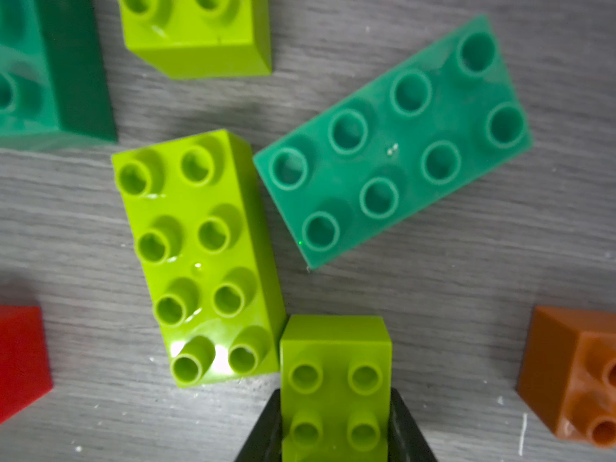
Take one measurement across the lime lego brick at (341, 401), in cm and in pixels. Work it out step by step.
True size ≈ 3.1 cm
Endpoints: (281, 401), (390, 401)
Apparent size = 390 - 281 = 109 px
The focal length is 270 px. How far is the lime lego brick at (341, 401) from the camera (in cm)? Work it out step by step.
Depth = focal length · true size / apparent size = 270 · 3.1 / 109 = 7.7 cm
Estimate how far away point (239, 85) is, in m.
0.085
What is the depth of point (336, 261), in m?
0.093
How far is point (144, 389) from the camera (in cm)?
10.3
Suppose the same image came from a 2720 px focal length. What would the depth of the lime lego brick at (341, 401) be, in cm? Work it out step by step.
Depth = focal length · true size / apparent size = 2720 · 3.1 / 109 = 77.4 cm
